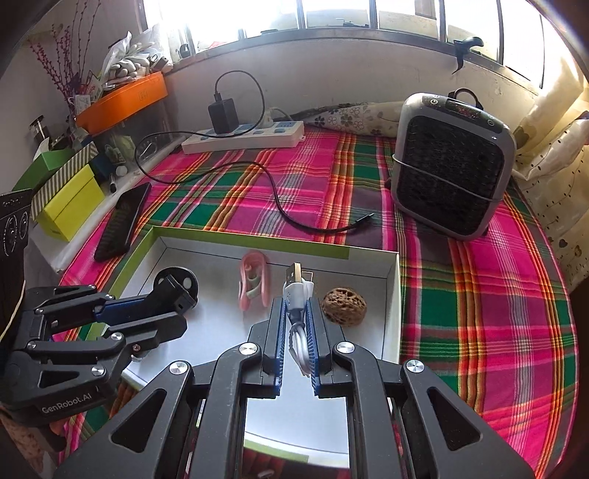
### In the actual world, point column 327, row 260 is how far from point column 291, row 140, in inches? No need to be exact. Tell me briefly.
As the crow flies, point column 327, row 260 to point column 291, row 140 is 10 inches.

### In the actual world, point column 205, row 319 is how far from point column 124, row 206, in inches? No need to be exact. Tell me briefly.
As the crow flies, point column 205, row 319 to point column 124, row 206 is 11 inches.

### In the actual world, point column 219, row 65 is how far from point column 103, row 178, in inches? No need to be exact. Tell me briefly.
As the crow flies, point column 219, row 65 to point column 103, row 178 is 17 inches.

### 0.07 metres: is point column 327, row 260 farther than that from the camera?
yep

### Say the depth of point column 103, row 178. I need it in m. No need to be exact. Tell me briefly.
Along the camera's viewing axis, point column 103, row 178 is 0.44 metres out.

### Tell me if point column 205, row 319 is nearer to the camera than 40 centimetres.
yep

